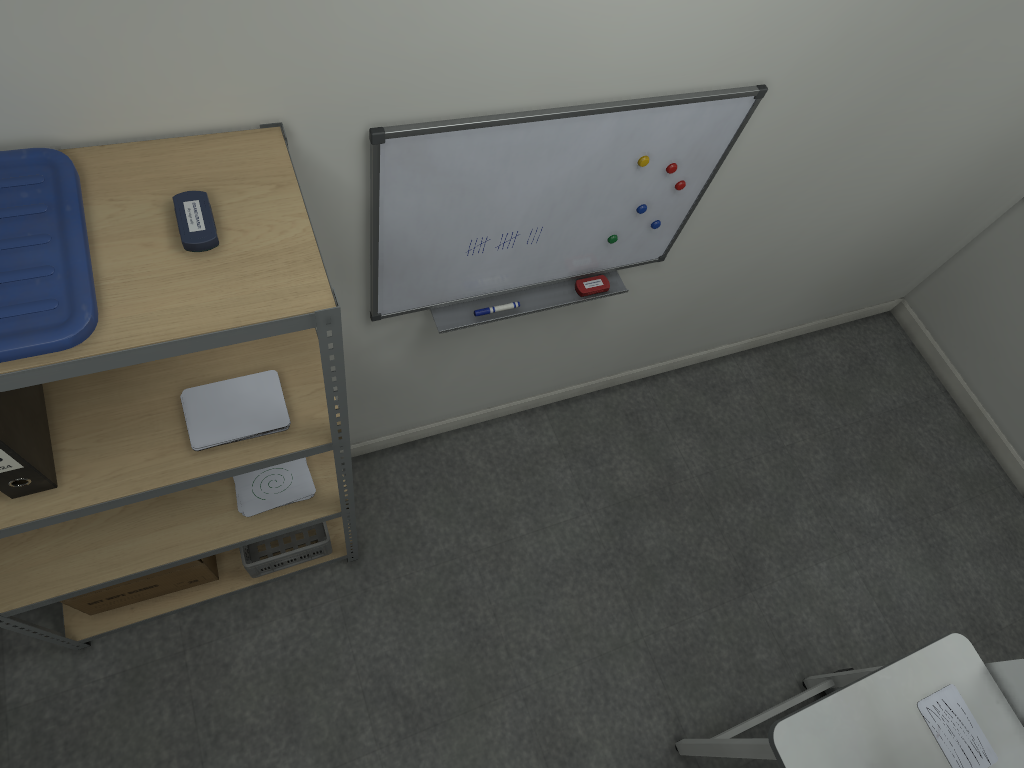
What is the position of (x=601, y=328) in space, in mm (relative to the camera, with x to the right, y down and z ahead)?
(324, -201, 2380)

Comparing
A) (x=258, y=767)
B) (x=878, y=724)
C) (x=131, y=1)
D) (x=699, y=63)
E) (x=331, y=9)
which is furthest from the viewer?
(x=258, y=767)

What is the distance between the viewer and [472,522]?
251.5cm

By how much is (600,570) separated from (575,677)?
39.5cm

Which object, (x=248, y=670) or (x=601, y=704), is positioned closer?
(x=248, y=670)

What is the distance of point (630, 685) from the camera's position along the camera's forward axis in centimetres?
234.2

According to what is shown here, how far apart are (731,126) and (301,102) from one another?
102.2cm

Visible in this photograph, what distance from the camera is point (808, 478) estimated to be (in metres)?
2.89

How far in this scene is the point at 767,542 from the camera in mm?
2705

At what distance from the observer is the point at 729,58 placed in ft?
4.63

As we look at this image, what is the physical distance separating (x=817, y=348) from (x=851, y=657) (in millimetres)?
1439

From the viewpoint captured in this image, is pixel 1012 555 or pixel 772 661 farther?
pixel 1012 555

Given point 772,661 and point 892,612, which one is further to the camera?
point 892,612

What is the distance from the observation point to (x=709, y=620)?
2506mm

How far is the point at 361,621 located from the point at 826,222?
2133mm

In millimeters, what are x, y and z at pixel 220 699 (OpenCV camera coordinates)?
(-929, 1005, 2091)

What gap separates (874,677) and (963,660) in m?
0.29

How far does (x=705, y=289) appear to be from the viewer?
2.41m

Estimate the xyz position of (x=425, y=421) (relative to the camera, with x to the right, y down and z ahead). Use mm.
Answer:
(-334, 145, 2538)

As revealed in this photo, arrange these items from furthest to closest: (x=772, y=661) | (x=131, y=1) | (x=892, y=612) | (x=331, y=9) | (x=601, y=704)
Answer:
(x=892, y=612)
(x=772, y=661)
(x=601, y=704)
(x=331, y=9)
(x=131, y=1)

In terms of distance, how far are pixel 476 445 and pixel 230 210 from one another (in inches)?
68.35

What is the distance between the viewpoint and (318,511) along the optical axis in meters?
1.83

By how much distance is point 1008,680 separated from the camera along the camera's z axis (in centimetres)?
177.5
